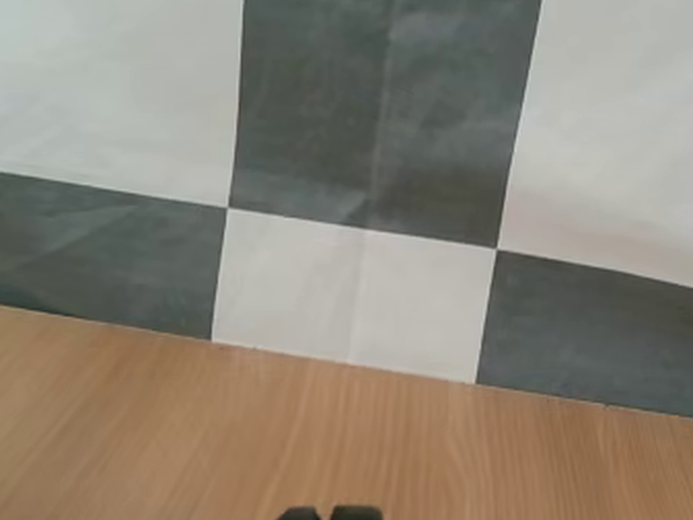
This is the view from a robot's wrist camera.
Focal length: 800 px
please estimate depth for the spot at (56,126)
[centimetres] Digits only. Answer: 46.5
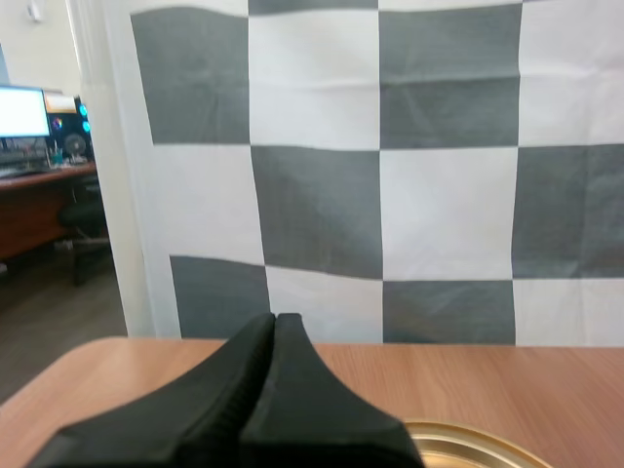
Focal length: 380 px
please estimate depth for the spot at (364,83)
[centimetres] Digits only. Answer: 43.7
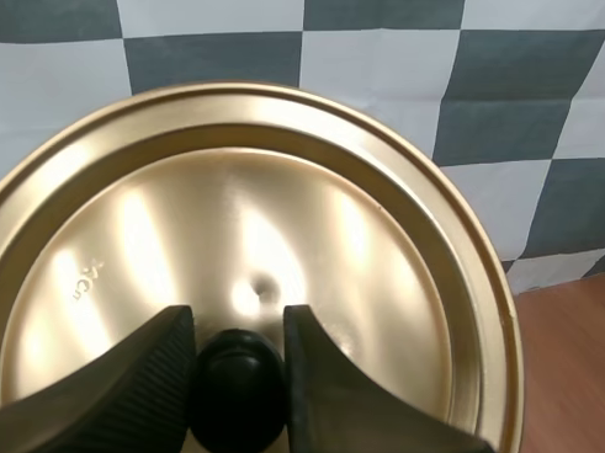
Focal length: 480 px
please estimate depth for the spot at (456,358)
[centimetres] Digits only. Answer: 15.8
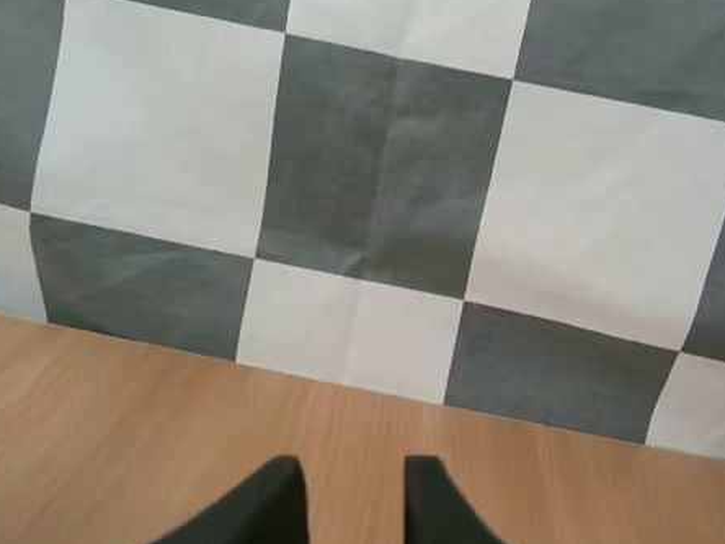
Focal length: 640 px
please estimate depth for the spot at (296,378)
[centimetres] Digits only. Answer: 46.3
